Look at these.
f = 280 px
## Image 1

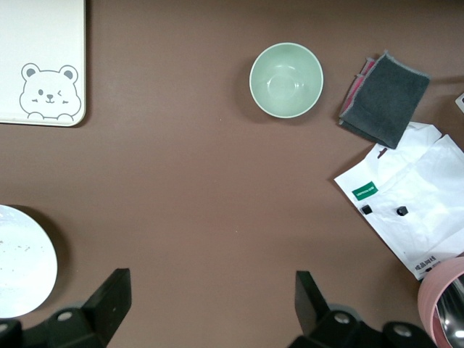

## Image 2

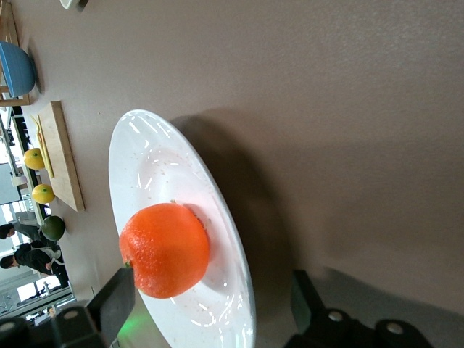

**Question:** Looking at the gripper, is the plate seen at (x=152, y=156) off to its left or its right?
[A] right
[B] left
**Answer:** [B] left

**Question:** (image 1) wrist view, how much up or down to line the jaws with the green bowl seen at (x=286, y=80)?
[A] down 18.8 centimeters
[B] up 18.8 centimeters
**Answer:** [B] up 18.8 centimeters

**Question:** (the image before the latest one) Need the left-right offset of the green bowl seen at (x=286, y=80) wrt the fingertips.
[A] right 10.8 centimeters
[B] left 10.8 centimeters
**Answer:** [A] right 10.8 centimeters

